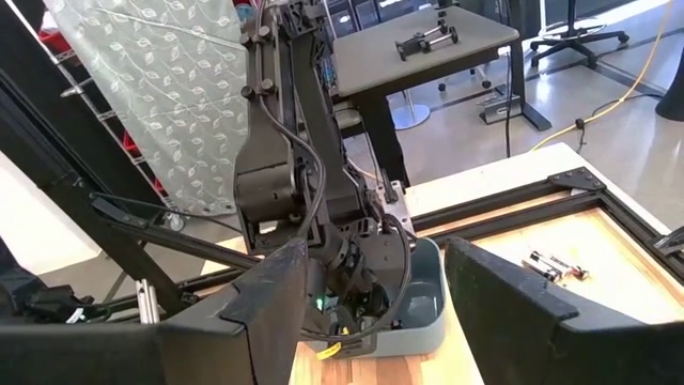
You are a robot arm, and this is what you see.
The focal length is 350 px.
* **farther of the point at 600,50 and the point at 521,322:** point at 600,50
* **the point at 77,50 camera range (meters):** 1.9
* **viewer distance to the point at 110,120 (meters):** 2.2
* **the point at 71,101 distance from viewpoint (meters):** 2.1
